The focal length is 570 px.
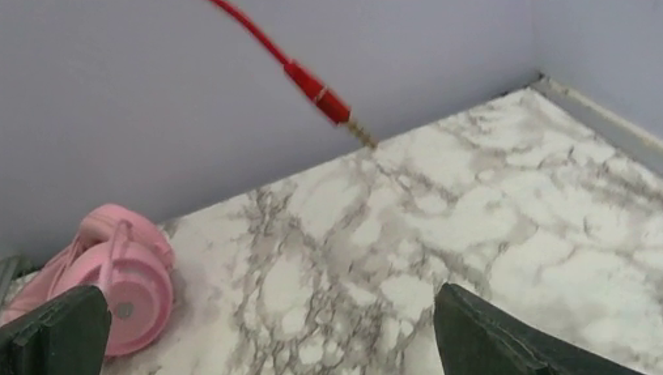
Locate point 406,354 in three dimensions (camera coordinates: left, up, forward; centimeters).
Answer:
(-5.7, -13.1, 44.1)

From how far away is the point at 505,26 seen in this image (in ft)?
2.447

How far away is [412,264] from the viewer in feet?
1.713

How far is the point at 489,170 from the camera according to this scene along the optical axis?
23.97 inches

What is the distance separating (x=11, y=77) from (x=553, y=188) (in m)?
0.598

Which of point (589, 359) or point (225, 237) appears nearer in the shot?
point (589, 359)

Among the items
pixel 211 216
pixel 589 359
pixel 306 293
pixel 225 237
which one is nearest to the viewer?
pixel 589 359

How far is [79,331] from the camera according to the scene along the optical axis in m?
0.122

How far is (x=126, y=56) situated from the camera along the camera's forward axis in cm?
65.1

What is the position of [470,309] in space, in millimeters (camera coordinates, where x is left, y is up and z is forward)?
(-29, -26, 120)

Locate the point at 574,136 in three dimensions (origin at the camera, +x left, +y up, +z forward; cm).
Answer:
(-25.3, 5.2, 61.8)

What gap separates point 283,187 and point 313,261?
0.160 m

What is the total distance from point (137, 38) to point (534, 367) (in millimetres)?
643

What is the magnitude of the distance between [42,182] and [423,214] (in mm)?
479

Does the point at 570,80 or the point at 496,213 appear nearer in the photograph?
the point at 496,213

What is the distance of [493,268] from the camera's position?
0.491 meters

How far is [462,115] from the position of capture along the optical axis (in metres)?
0.718

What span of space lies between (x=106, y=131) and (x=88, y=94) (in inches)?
1.95

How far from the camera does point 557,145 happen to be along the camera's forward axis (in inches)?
24.18

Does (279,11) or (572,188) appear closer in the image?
(572,188)

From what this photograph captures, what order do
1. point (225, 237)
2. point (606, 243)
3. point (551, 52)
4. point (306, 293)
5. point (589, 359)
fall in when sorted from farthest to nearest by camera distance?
point (551, 52)
point (225, 237)
point (306, 293)
point (606, 243)
point (589, 359)

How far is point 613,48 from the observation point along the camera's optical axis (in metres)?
0.612

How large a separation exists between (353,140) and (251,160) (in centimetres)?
13.9
